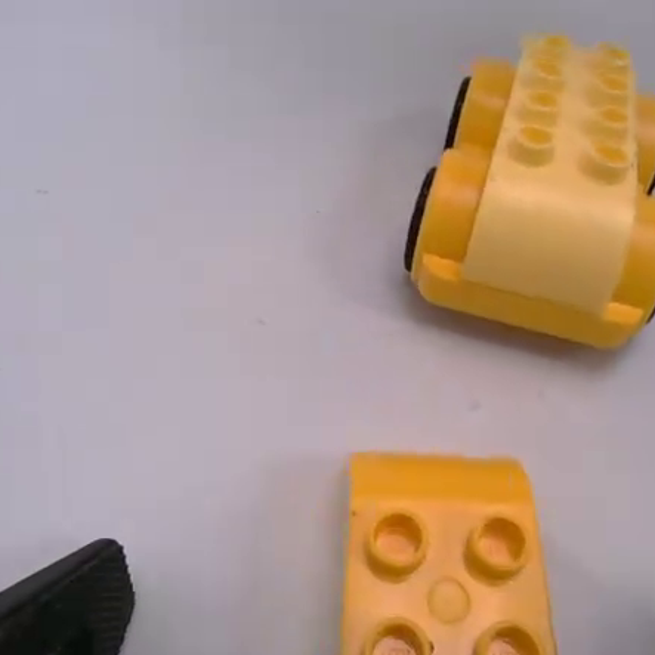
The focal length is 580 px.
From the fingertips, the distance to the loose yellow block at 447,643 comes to 1.5 cm.
